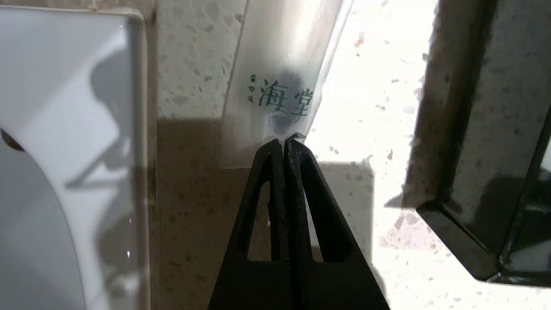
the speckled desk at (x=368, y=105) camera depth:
134 millimetres
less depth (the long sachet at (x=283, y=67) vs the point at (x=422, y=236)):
the long sachet at (x=283, y=67)
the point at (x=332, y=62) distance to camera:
129 millimetres
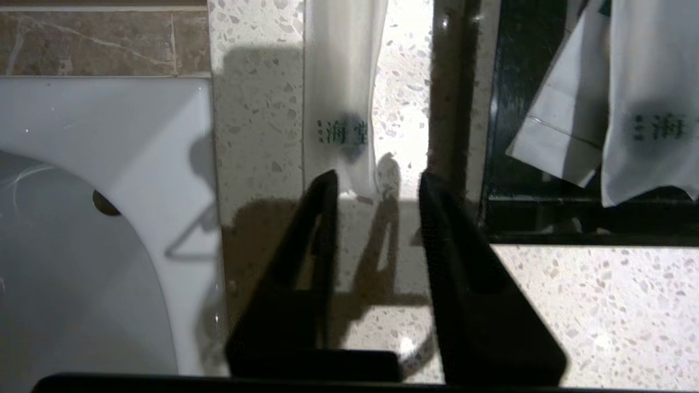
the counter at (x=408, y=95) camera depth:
159 millimetres
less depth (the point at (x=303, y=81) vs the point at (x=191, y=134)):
the point at (x=303, y=81)
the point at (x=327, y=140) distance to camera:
151 millimetres
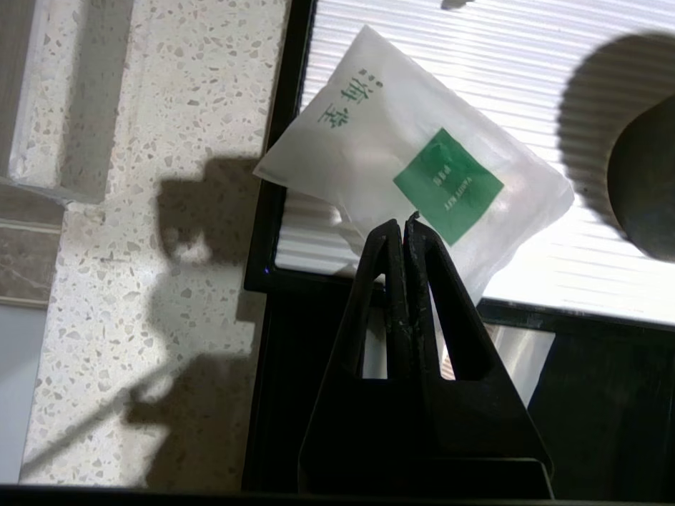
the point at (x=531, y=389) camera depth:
213 millimetres
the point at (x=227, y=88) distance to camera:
234 millimetres
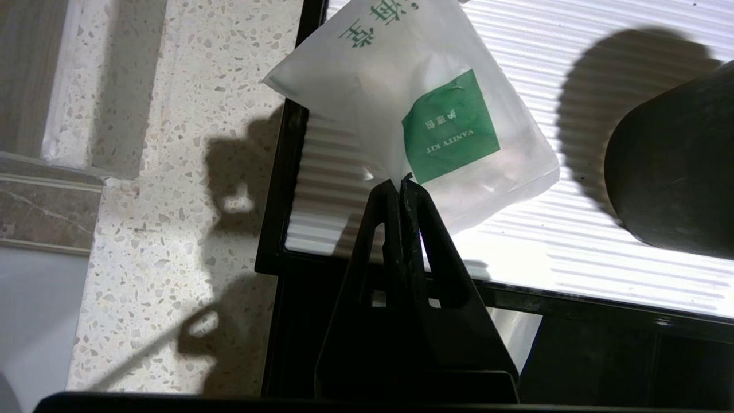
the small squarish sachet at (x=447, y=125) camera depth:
132 millimetres
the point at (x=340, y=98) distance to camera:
131 millimetres
